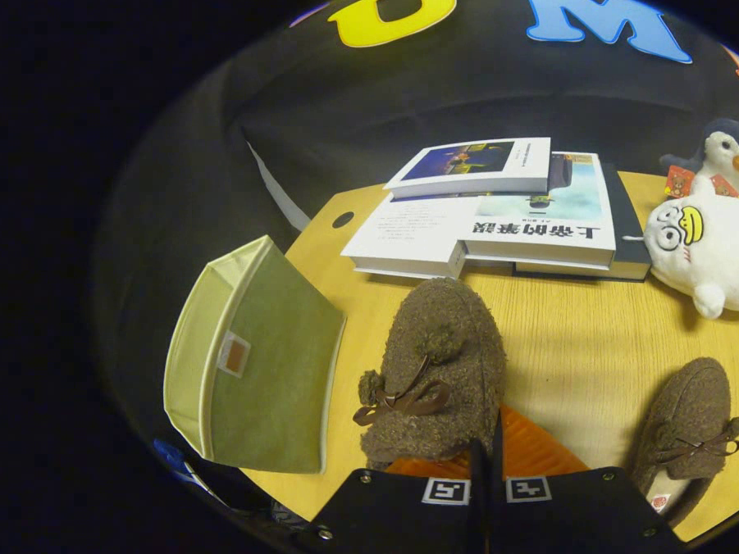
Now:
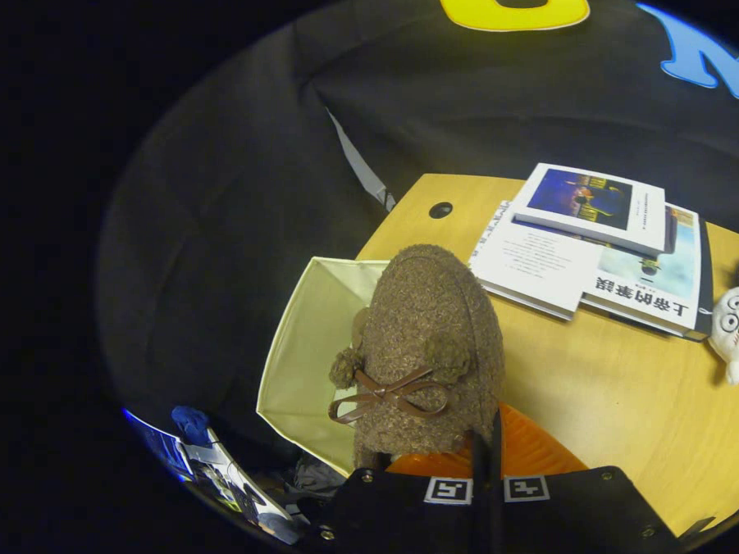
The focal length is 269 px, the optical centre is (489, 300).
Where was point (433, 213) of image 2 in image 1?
[336, 224]
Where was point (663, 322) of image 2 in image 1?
[572, 253]
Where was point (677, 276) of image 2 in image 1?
[578, 203]
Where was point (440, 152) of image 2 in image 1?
[345, 168]
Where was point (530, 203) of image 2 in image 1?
[404, 177]
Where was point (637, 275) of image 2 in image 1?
[525, 211]
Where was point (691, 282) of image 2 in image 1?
[598, 205]
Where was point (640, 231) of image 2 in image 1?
[519, 168]
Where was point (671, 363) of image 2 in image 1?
[612, 313]
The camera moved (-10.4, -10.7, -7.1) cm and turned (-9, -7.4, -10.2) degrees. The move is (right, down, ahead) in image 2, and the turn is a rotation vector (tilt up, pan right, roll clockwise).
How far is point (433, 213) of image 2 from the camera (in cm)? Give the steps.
In image 1: (336, 224)
Lens distortion: too large to triangulate
Estimated depth ≈ 59.0 cm
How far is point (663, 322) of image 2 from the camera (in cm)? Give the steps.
In image 1: (572, 253)
Lens distortion: too large to triangulate
Estimated depth ≈ 30.5 cm
